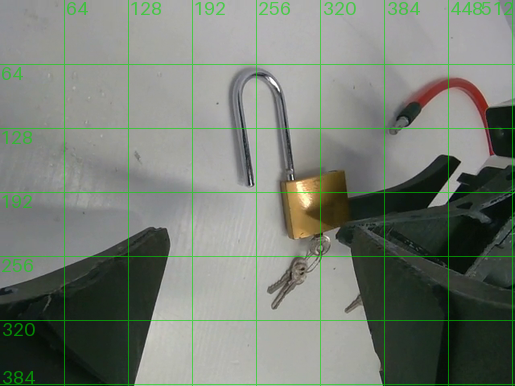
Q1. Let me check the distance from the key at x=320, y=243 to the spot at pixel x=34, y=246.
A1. About 20.4 cm.

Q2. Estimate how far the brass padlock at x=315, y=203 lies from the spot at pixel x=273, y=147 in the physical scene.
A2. Somewhere around 5.4 cm.

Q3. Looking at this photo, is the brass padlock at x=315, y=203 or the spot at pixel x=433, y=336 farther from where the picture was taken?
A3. I think the brass padlock at x=315, y=203.

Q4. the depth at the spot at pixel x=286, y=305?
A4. Its depth is about 25.5 cm.

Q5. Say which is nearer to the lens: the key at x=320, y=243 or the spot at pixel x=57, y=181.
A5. Closer: the spot at pixel x=57, y=181

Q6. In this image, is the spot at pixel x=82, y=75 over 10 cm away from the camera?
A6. yes

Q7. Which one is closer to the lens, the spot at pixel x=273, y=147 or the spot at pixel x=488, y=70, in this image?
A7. The spot at pixel x=273, y=147 is the nearer one.

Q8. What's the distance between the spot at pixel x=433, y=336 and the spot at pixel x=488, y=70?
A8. approx 58.9 cm

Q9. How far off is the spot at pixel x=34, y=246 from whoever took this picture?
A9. Approximately 14.7 cm.

